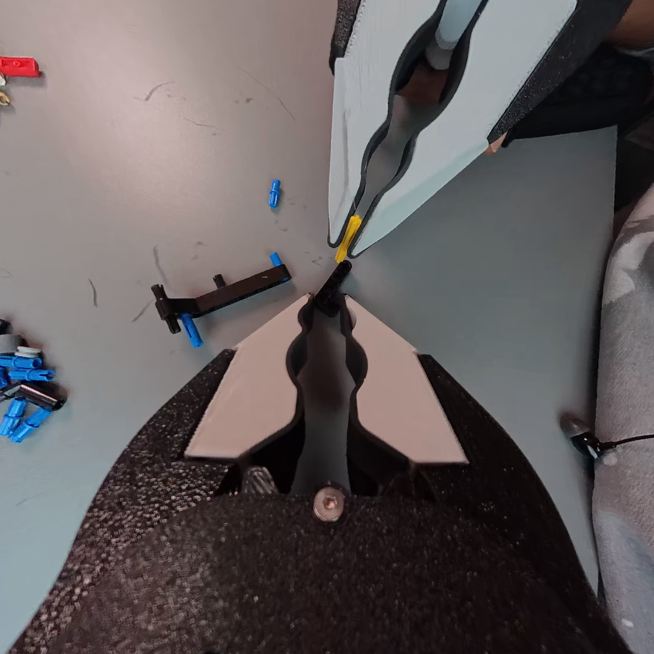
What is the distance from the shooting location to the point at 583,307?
18.5 centimetres

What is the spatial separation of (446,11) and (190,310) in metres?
0.163

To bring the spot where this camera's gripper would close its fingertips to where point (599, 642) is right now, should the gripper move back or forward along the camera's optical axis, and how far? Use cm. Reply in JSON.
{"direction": "back", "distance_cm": 11.3}

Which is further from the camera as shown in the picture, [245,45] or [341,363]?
[245,45]

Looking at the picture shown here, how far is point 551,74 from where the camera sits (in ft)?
0.299

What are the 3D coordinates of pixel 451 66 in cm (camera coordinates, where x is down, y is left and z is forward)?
(-9.9, -4.7, 10.4)

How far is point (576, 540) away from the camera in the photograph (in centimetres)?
15.5

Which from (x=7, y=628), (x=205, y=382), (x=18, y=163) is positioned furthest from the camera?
(x=18, y=163)

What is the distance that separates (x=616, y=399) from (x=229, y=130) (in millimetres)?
270

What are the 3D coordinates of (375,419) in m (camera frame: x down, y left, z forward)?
(0.024, -0.013, 0.072)

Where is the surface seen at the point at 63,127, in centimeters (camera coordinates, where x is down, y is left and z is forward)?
(-10.8, 14.3, 14.9)

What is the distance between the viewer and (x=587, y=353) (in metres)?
0.179

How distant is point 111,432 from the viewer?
0.418 feet

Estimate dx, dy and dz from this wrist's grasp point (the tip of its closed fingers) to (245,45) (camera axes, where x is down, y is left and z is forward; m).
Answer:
(-0.168, 0.053, 0.025)

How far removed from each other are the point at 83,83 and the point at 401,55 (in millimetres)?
179

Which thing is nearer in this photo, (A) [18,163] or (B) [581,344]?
(A) [18,163]

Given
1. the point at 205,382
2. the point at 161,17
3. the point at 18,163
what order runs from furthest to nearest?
the point at 161,17, the point at 18,163, the point at 205,382

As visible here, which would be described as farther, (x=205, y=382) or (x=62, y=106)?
(x=62, y=106)

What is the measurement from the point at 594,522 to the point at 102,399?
269 mm

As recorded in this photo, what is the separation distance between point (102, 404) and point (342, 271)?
5.33 inches

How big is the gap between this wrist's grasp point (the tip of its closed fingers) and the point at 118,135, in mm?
149

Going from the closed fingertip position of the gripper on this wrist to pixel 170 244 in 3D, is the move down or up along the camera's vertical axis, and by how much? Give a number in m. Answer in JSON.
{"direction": "up", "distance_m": 0.030}

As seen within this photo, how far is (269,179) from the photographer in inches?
6.47

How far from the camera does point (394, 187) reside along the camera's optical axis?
0.108 m

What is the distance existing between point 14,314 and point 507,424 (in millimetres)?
263

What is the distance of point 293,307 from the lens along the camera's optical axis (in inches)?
4.76

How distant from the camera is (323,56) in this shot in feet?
0.613
